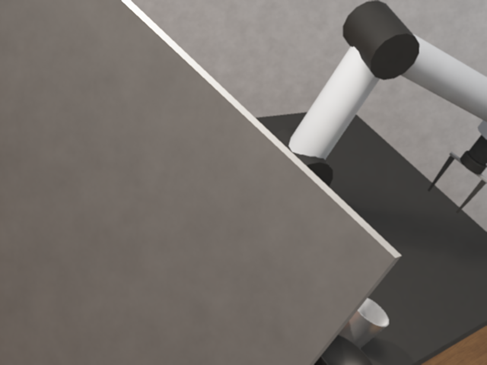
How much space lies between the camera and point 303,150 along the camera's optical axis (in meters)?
2.475

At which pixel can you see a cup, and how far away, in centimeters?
(365,323), 229.9 centimeters

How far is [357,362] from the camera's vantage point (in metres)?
2.248

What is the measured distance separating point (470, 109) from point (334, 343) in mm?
655

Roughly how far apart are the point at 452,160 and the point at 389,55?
0.515 metres

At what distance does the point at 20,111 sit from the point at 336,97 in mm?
771

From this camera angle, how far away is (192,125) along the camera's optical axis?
170.0cm

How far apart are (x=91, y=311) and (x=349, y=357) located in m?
0.617

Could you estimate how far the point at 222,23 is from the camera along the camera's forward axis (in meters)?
5.080

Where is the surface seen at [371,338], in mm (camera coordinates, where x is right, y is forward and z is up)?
(246, 2341, -300)

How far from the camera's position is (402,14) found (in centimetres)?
517.7

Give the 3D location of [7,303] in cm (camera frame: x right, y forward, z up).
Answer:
(-36.9, 190.7, -19.0)

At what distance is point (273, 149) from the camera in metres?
1.637

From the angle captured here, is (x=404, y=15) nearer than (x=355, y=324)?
No

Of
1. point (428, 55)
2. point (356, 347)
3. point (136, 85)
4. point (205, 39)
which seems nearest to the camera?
point (136, 85)

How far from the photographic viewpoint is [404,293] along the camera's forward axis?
2.672m

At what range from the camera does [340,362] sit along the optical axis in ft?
7.382
